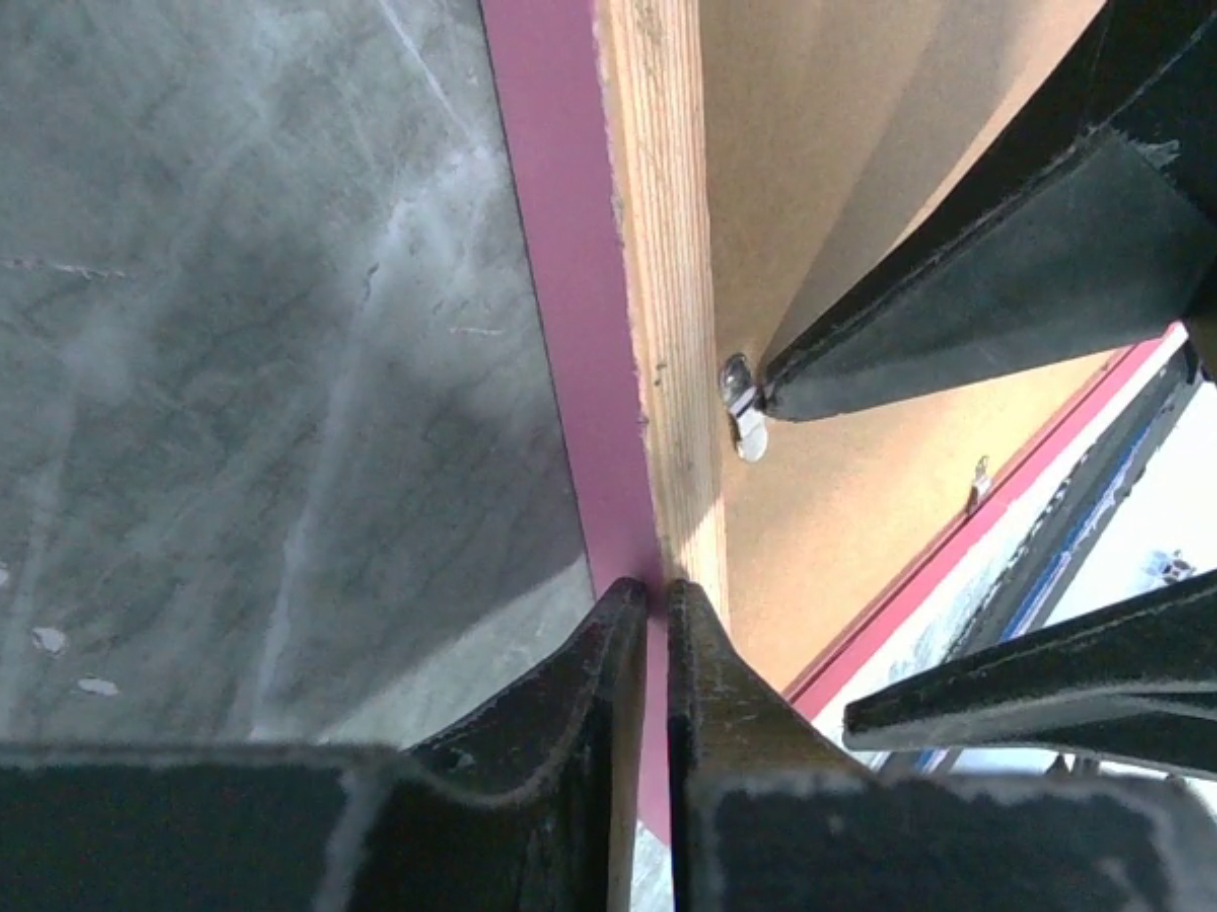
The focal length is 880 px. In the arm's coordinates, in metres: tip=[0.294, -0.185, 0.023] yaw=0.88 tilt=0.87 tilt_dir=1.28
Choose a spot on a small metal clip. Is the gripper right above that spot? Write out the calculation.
Small metal clip: at (741, 394)
Going straight down, the gripper lands at: (657, 594)
Error right in the picture: about 0.027 m
Error up in the picture: about 0.027 m
Picture right, in the arm's axes = (cos(yaw), sin(yaw)) = (cos(0.88), sin(0.88)) = (0.637, 0.771)
Picture up, in the arm's axes = (-sin(yaw), cos(yaw)) = (-0.771, 0.637)
Move = error right * picture right + error up * picture up = 0.027 * (0.637, 0.771) + 0.027 * (-0.771, 0.637) = (-0.004, 0.038) m
New position = tip + move = (0.294, -0.185) + (-0.004, 0.038) = (0.290, -0.147) m
Length of the move = sqrt((-0.004)^2 + 0.038^2) = 0.038 m
Lined up (within 0.02 m)? 0.038 >= 0.02, so no
